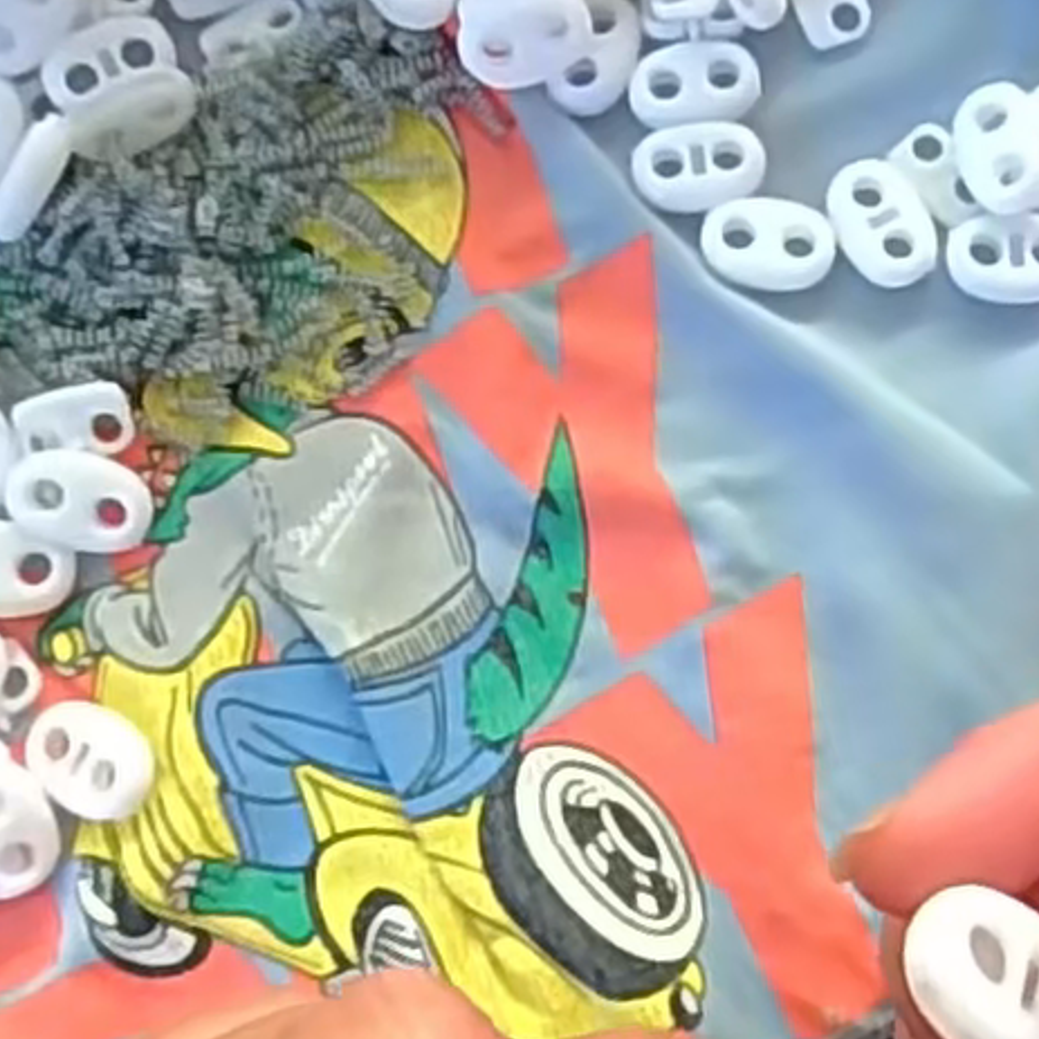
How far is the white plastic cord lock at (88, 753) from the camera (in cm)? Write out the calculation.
Edges: (23, 759), (153, 759)
Real size ~ 2.0 cm
Size in the image = 153 - 23 = 130 px
Focal length ~ 1480 px
Depth = focal length * real size / size in the image = 1480 * 2.0 / 130 = 22.8 cm
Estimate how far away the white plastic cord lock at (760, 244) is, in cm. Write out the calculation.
Edges: (699, 244), (836, 244)
Real size ~ 2.3 cm
Size in the image = 836 - 699 = 137 px
Depth = focal length * real size / size in the image = 1480 * 2.3 / 137 = 24.8 cm
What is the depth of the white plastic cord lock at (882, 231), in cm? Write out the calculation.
Edges: (851, 163), (912, 284)
Real size ~ 2.3 cm
Size in the image = sqrt((912 - 851)**2 + (284 - 163)**2) = 136 px
Depth = focal length * real size / size in the image = 1480 * 2.3 / 136 = 25.0 cm
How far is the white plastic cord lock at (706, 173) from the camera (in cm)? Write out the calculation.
Edges: (630, 175), (766, 158)
Real size ~ 2.3 cm
Size in the image = sqrt((766 - 630)**2 + (175 - 158)**2) = 137 px
Depth = focal length * real size / size in the image = 1480 * 2.3 / 137 = 24.8 cm
